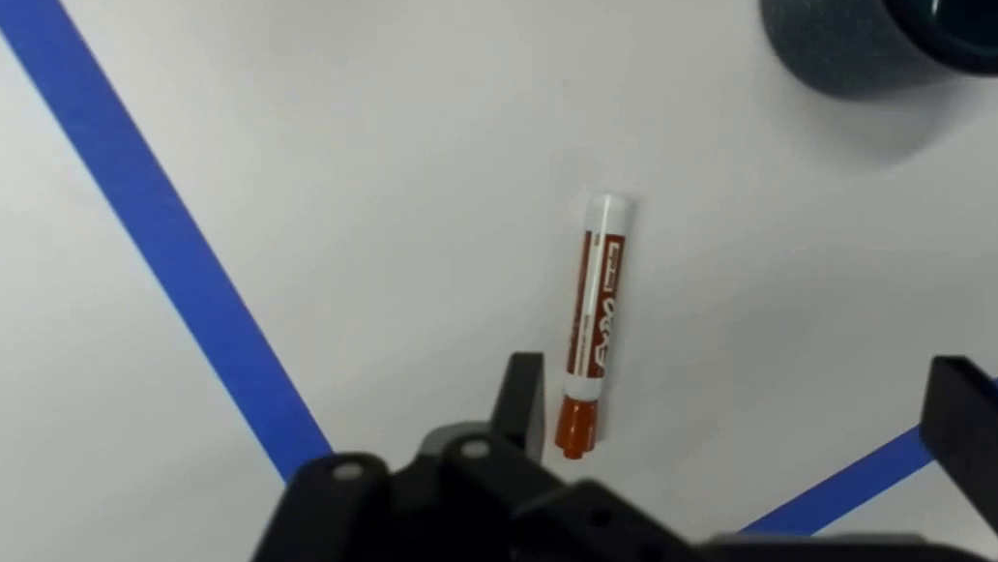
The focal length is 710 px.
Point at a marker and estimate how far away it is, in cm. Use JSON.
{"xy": [594, 325], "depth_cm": 31.4}
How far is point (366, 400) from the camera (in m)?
0.31
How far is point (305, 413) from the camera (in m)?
0.31
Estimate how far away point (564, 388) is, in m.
0.32
